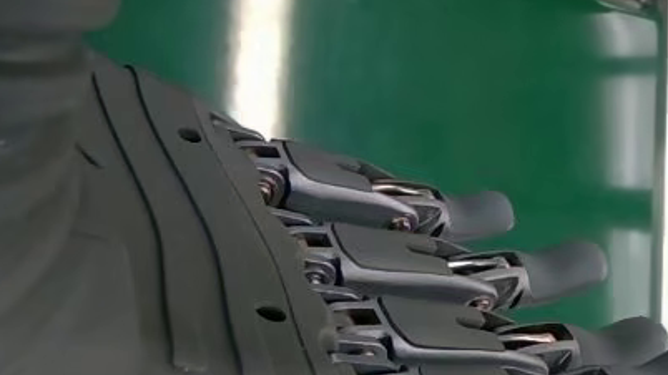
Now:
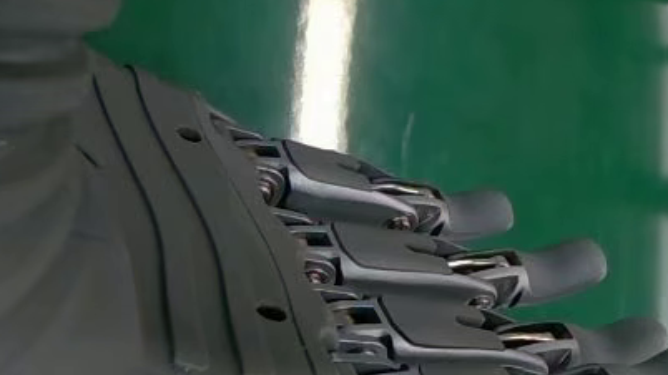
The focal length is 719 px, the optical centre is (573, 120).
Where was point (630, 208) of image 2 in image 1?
[557, 221]
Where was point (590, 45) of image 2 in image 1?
[509, 59]
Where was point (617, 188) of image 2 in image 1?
[543, 201]
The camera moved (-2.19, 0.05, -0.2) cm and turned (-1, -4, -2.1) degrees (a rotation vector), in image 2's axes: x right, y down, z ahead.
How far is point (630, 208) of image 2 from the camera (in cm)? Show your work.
Same point in image 1: (557, 221)
Lens distortion: small
Without the rotation = (557, 221) rotated by (1, 4, 2.1) degrees = (604, 209)
Disparity in x = 604 - 630 = -26 px
Pixels from centre = 604 - 573 = 31 px
Depth = (focal length * move right - pixels from centre * move ahead) / disparity = (719 * (-2.19) - 31 * (-0.2)) / (-26) = (-1574.61 - (-6.2)) / (-26) = -1568.41 / (-26) = 60.3 cm
